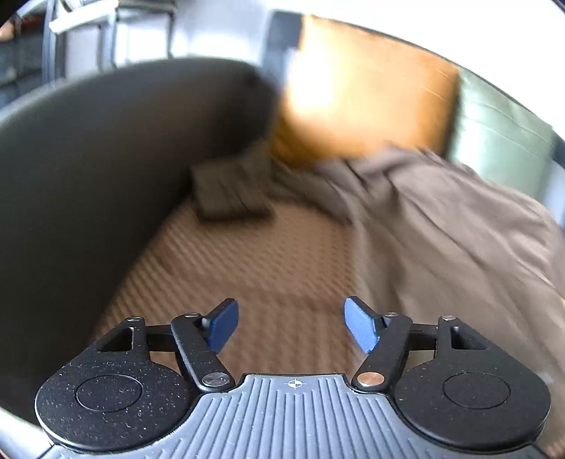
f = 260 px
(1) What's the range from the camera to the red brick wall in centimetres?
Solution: There isn't a red brick wall in this view.
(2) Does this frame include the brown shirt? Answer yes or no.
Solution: Yes
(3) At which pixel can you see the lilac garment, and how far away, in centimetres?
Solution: The camera can't see the lilac garment from here.
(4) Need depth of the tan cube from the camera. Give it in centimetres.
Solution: I don't see any tan cube in this image.
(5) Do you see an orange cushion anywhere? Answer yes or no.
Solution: Yes
